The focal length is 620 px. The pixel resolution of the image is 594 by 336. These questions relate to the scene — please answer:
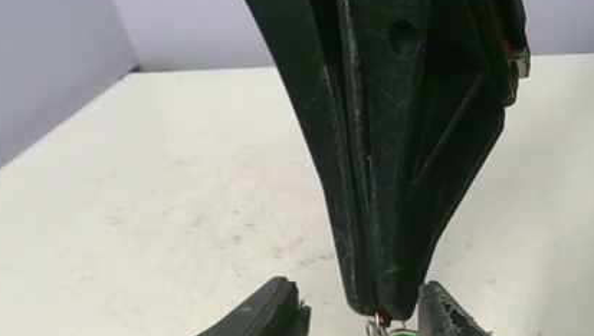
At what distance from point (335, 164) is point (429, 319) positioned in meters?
0.067

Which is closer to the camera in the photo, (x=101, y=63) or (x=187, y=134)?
(x=187, y=134)

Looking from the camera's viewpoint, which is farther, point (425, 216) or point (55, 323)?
point (55, 323)

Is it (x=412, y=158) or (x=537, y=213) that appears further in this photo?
(x=537, y=213)

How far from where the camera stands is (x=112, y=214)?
24.62 inches

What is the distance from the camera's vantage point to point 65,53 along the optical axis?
91.6 centimetres

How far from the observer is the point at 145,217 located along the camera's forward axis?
605 mm

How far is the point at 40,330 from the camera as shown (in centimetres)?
49.9

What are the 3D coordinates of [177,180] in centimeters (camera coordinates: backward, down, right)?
(-65.3, 1.4, -11.9)

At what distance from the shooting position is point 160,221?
0.592 metres

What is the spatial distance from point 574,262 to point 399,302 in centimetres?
28.8

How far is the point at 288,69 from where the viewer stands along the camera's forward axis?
0.581 feet

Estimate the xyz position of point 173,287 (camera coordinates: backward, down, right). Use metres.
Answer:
(-0.502, 0.095, -0.096)

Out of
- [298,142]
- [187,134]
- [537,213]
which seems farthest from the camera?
[187,134]

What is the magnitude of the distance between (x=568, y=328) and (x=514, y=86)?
0.750ft

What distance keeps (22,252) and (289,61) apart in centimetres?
51.1

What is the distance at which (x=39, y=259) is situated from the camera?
590 mm

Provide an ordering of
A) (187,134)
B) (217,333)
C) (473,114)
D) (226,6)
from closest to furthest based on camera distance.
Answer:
(217,333) < (473,114) < (187,134) < (226,6)

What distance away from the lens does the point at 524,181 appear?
0.499 meters

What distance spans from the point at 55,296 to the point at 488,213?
1.182 ft

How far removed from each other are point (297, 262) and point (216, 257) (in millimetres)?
74

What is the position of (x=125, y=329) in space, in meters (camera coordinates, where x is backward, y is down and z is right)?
(-0.474, 0.121, -0.126)

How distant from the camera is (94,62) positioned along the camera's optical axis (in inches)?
37.97
